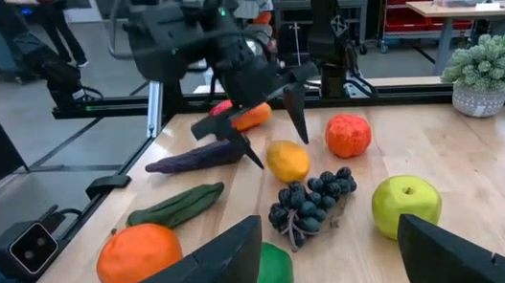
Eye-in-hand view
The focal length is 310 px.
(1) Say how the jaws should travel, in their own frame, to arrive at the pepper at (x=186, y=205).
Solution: left by 15.6 cm, then down by 12.1 cm, then forward by 26.1 cm
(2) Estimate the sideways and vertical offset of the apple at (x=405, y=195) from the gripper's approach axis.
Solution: right by 10.2 cm, then down by 8.1 cm
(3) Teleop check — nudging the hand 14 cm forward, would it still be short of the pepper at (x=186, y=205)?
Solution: yes
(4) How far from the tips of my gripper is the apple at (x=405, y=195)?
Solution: 24.2 cm
